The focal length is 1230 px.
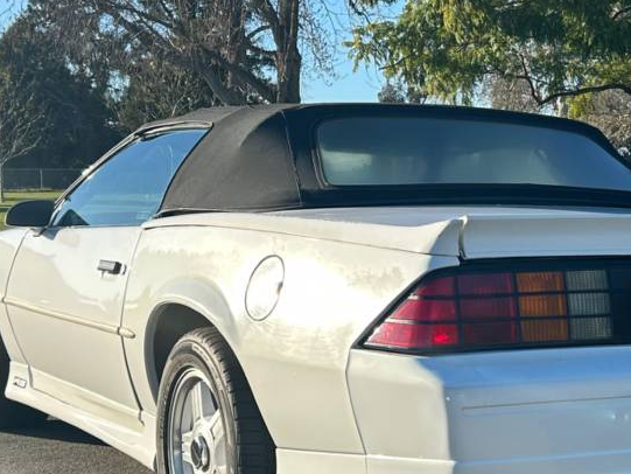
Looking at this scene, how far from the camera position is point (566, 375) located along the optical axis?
323cm

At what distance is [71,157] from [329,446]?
68724 mm

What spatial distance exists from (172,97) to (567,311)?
3099 centimetres

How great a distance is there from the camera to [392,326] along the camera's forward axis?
10.8ft

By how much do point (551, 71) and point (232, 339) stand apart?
50.3 ft

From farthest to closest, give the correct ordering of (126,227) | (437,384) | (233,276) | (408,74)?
(408,74) → (126,227) → (233,276) → (437,384)

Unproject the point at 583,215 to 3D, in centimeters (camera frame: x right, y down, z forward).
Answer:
(76, -6, 344)

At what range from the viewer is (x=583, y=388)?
3.23 metres

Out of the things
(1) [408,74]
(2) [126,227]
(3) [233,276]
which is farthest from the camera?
(1) [408,74]

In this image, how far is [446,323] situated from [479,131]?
1762 mm

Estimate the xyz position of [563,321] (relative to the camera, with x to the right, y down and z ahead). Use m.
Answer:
(0.68, 0.23, 3.34)

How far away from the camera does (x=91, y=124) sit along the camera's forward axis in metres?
70.2

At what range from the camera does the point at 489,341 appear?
3.26 meters

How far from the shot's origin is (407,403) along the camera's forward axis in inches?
127

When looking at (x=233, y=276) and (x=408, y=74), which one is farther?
(x=408, y=74)

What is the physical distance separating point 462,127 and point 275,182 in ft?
2.86

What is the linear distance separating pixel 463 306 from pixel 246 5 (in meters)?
19.6

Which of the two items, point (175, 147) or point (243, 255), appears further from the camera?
point (175, 147)

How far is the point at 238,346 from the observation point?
3.85m

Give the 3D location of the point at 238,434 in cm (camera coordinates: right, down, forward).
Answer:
(-24, 62, 386)

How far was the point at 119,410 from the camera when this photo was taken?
16.3 ft

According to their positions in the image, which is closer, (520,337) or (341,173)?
(520,337)

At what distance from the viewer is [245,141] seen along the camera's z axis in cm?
463
